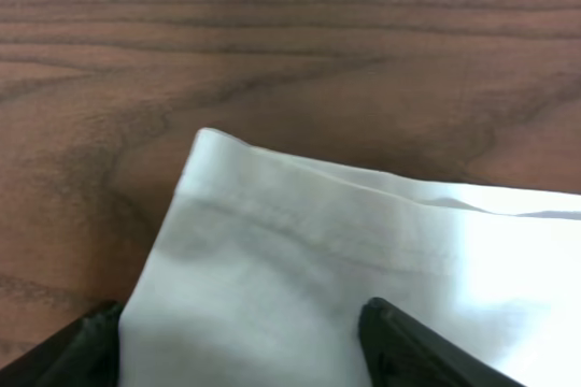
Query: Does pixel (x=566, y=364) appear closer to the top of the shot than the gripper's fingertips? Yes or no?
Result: no
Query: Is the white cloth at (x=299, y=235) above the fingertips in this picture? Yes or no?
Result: yes
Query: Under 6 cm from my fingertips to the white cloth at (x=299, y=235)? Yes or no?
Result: yes
